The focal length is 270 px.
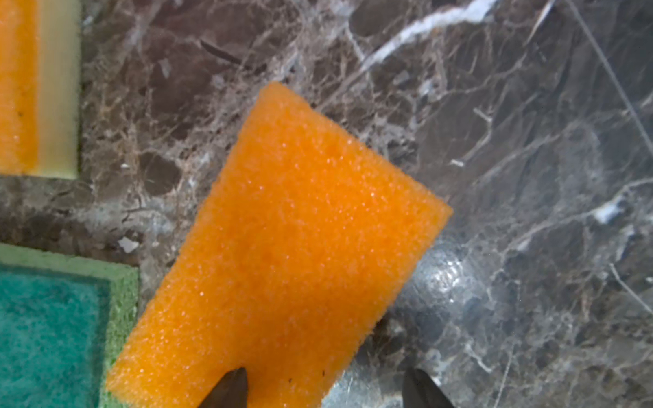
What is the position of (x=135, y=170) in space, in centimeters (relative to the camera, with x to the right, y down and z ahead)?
(-7.5, -1.2, 10.8)

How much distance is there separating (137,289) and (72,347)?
0.026 metres

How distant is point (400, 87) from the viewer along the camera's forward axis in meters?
0.105

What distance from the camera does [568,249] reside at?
105mm

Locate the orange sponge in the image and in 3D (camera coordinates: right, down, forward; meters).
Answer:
(283,247), at (-0.015, 0.014, 0.093)

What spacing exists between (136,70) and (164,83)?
11 mm

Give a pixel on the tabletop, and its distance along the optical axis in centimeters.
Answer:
(528, 234), 10.5 centimeters

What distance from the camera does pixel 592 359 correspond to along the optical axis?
0.106m

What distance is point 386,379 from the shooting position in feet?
0.358

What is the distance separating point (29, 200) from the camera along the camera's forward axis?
0.360 feet

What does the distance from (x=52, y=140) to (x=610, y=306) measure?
21.5 cm

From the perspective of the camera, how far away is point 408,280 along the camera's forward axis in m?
0.107

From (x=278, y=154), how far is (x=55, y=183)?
0.094m

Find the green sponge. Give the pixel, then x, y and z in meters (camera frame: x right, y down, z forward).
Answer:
(12, 352), at (-0.113, 0.050, 0.093)

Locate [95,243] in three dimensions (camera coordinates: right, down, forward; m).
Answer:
(-0.095, 0.016, 0.110)

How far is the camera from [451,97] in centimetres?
10.4

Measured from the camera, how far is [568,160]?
0.341ft
